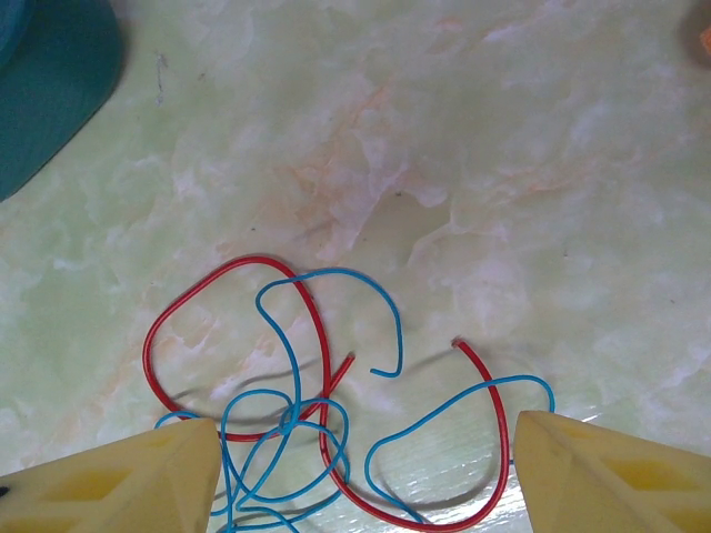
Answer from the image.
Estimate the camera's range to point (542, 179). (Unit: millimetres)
183
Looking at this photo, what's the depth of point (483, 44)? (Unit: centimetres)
18.9
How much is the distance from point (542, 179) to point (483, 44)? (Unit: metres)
0.065
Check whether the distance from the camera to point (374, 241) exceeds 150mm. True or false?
true
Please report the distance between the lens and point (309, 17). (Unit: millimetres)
204
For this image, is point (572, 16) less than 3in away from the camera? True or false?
false
